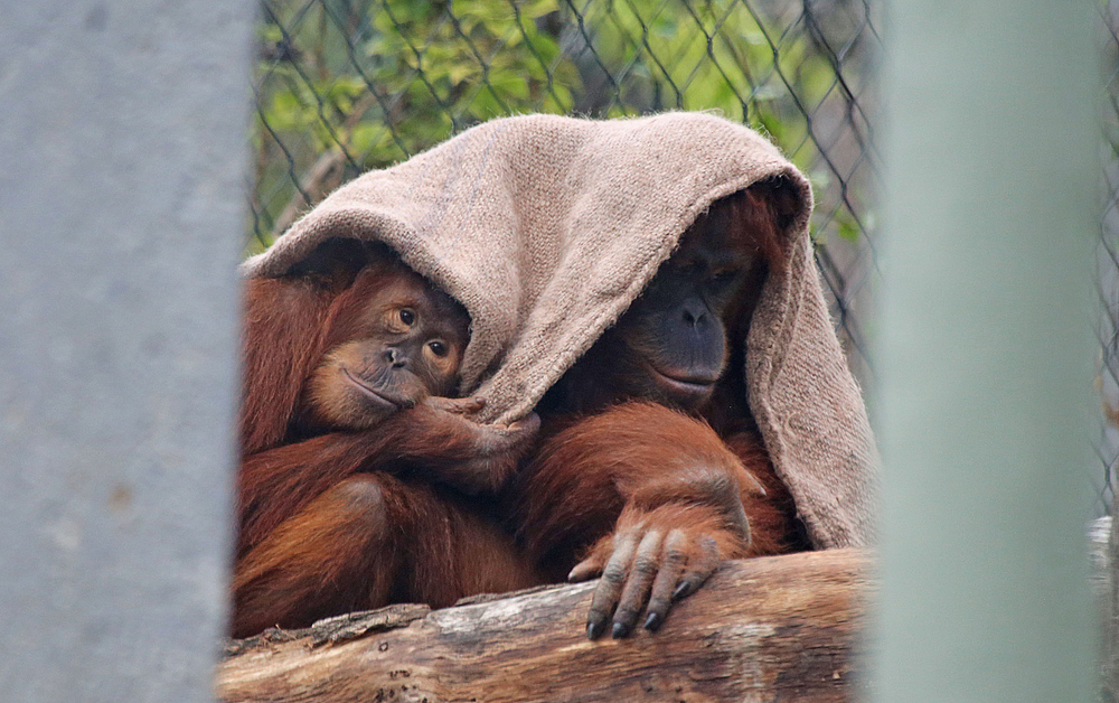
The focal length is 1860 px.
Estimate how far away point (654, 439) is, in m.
2.25
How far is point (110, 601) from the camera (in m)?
1.27
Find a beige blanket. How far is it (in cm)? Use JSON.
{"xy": [595, 256], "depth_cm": 235.8}
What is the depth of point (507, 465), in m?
2.27
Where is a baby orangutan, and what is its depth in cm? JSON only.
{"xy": [364, 448], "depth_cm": 223.8}
